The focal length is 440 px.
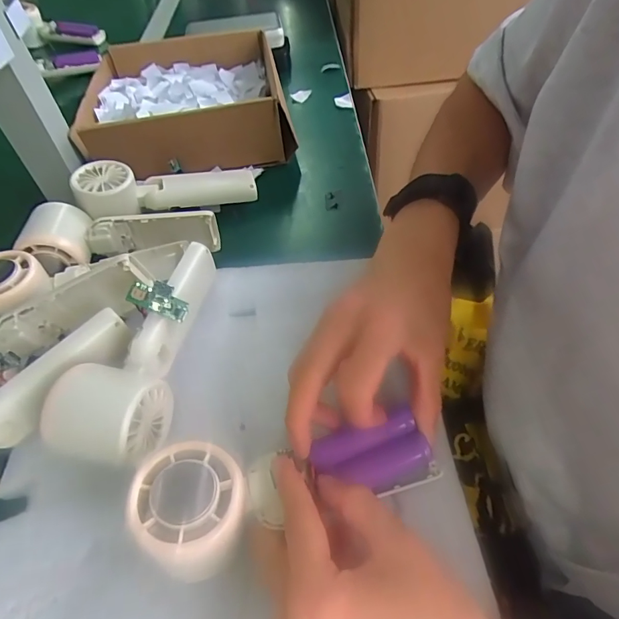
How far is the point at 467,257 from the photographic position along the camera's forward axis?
1.051 feet

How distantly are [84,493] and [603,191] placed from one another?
12.97 inches

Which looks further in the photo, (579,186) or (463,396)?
(463,396)

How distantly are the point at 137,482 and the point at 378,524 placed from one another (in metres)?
0.12

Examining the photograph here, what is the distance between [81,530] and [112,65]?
527mm

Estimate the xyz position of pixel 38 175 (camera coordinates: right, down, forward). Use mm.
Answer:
(-263, -131, 426)

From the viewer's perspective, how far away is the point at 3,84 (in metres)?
0.36

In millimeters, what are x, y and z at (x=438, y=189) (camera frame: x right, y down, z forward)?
(88, -82, 300)

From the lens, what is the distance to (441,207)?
0.30 m

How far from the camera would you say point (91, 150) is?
1.429 feet

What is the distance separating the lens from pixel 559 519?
0.865ft

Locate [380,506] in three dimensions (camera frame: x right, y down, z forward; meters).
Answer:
(0.033, 0.092, 0.204)

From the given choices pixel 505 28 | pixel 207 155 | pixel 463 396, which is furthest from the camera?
pixel 207 155

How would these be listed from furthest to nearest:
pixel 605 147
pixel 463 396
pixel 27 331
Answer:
pixel 463 396 > pixel 27 331 > pixel 605 147

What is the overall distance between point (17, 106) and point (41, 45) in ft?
1.79

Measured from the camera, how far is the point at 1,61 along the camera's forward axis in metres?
0.34

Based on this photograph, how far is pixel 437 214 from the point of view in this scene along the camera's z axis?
0.967ft

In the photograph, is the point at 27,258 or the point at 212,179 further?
the point at 212,179

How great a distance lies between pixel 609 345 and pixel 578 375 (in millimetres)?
28

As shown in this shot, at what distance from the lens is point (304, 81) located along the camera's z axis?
1.947 ft

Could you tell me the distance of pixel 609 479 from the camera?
0.23 meters

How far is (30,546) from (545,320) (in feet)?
1.08

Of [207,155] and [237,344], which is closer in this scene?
[237,344]
